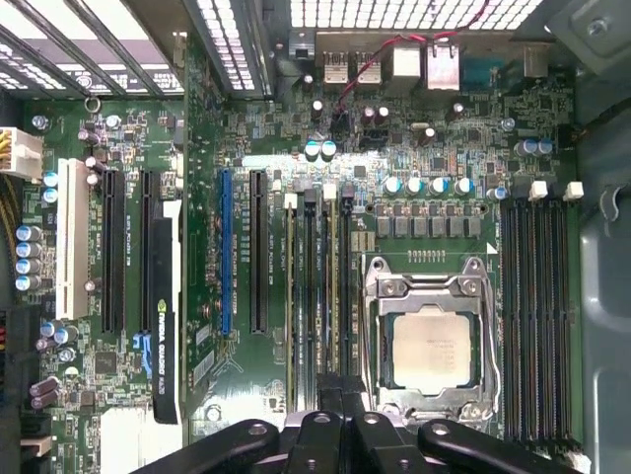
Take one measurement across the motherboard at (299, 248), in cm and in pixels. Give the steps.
Real span ≈ 31.4 cm
Opposite edges: (24, 259), (576, 238)
Span in the image = sqrt((576 - 24)^2 + (259 - 238)^2) = 552 px
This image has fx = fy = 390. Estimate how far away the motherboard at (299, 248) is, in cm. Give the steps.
Distance from the camera = focal length * real span / span in the image = 390 * 31.4 / 552 = 22.2 cm
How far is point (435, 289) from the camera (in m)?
0.22
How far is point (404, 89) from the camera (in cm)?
21.5
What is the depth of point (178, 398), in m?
0.15
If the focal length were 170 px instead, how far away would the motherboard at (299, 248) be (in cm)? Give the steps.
Distance from the camera = focal length * real span / span in the image = 170 * 31.4 / 552 = 9.7 cm
